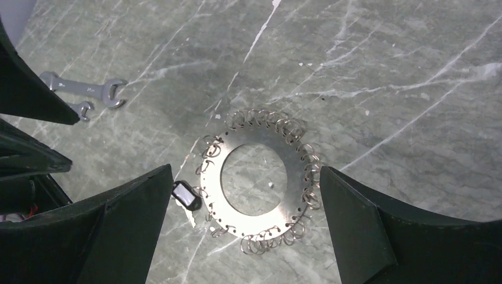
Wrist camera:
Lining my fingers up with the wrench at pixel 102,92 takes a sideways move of 24.1 cm to the left.
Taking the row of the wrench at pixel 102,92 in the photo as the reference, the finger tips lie below it.
